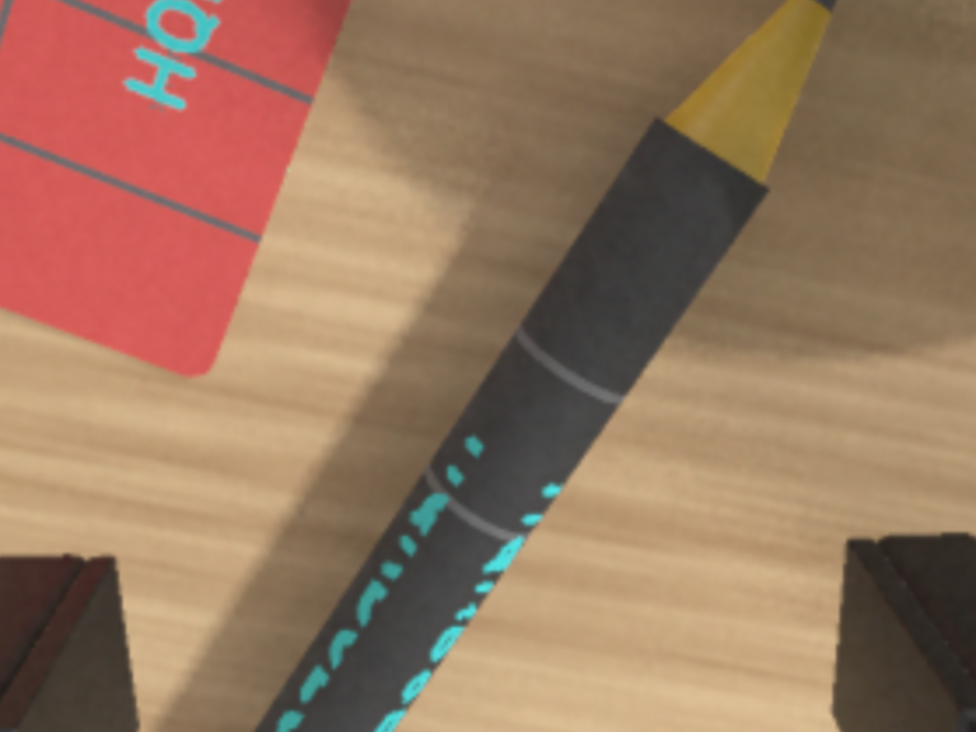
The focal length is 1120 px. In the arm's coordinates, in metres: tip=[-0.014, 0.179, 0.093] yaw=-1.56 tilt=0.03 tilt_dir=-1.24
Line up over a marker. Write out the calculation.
Marker: pixel (515, 443)
Where the gripper would land: (463, 429)
Gap right in the picture ≈ 0.006 m
Gap up in the picture ≈ 0.001 m
Picture right, in the arm's axes = (cos(yaw), sin(yaw)) = (cos(-1.56), sin(-1.56)) = (0.011, -1.000)
Picture up, in the arm's axes = (-sin(yaw), cos(yaw)) = (1.000, 0.011)
Move = gap right × picture right + gap up × picture up = 0.006 × (0.011, -1.000) + 0.001 × (1.000, 0.011) = (0.001, -0.006) m
New position = tip + move = (-0.014, 0.179) + (0.001, -0.006) = (-0.013, 0.173) m
Distance to move = √(0.001² + (-0.006)²) = 0.006 m
Lined up before moving (within 0.02 m)? 0.006 < 0.02, so yes
